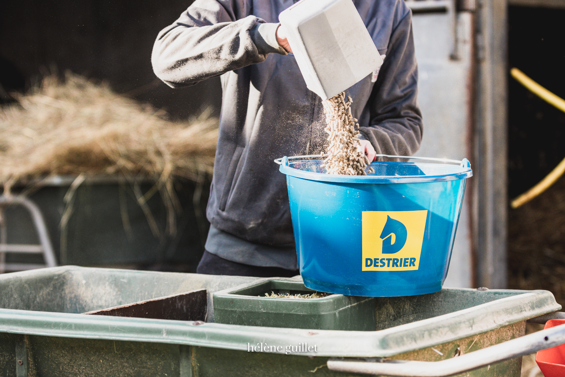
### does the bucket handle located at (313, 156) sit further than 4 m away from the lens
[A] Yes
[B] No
[B]

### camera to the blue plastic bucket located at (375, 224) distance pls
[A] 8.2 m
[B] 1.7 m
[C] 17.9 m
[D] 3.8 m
[B]

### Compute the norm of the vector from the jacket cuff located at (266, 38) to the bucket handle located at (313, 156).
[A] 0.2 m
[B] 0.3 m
[B]

